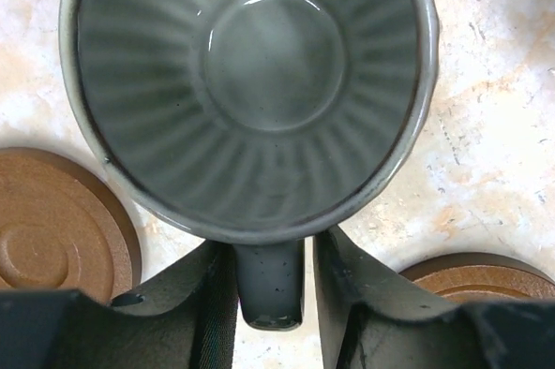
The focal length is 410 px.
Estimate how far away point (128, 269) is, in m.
0.193
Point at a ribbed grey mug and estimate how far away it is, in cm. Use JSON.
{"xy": [249, 50], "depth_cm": 15.1}
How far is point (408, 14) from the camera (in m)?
0.102
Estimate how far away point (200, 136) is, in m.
0.138
